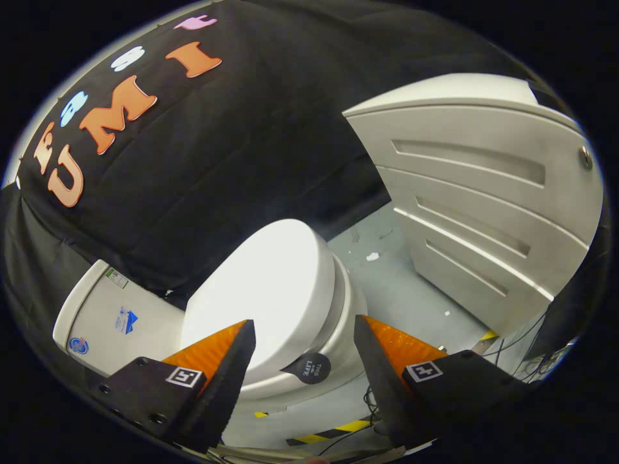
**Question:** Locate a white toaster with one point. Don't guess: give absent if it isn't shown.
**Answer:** absent

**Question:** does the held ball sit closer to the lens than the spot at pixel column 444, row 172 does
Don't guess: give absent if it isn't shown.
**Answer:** absent

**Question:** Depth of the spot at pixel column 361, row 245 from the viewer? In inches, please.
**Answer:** 36.5 inches

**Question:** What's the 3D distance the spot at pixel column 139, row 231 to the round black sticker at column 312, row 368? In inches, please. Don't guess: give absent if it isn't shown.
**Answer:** 43.2 inches

